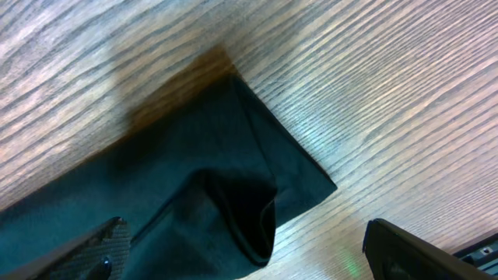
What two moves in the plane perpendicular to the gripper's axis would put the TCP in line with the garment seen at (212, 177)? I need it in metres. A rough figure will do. Move 0.02 m to the left and 0.02 m down.
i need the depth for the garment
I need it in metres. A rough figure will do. The camera is 0.17 m from the garment.
